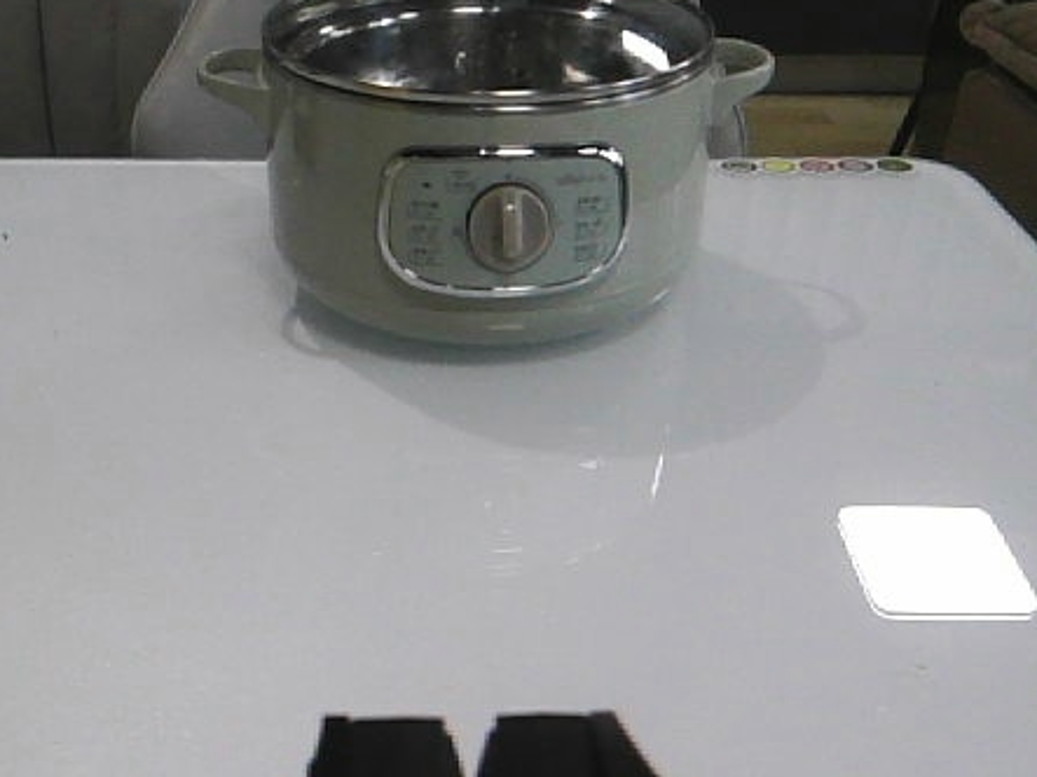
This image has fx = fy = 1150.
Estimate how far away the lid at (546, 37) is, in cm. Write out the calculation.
Physical size ≈ 23.3 cm
Edge pixels: (265, 47), (712, 32)
Apparent size = √((712 - 265)² + (47 - 32)²) = 447 px
Depth = focal length · physical size / apparent size = 1150 · 23.3 / 447 = 59.9 cm
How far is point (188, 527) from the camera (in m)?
0.499
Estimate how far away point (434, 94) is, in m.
0.526
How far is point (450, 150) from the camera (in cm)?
53.4
